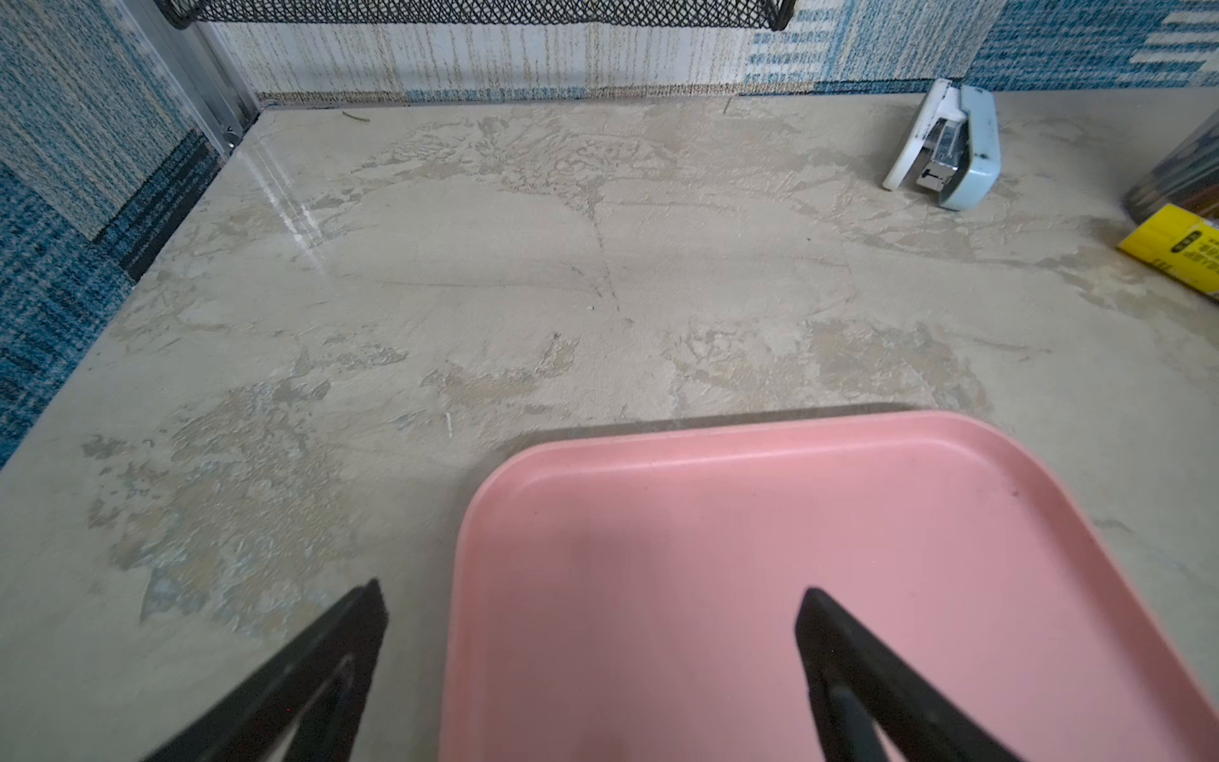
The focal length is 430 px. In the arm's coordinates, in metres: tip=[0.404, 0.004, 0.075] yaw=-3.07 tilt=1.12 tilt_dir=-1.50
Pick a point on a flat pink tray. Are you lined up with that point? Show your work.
Flat pink tray: at (792, 560)
Where the gripper would land if lowered straight down: (590, 639)
Error right in the image: about 0.069 m
Error up in the image: about 0.021 m
Image right, in the arm's axes = (cos(yaw), sin(yaw)) = (cos(-3.07), sin(-3.07)) = (-0.997, -0.072)
Image up, in the arm's axes = (-sin(yaw), cos(yaw)) = (0.072, -0.997)
Move = error right * image right + error up * image up = 0.069 * (-0.997, -0.072) + 0.021 * (0.072, -0.997) = (-0.067, -0.026) m
Target = tip + move = (0.404, 0.004) + (-0.067, -0.026) = (0.337, -0.022) m
Distance to move = sqrt((-0.067)^2 + (-0.026)^2) = 0.072 m
Lined up (within 0.02 m)? 0.072 >= 0.02, so no
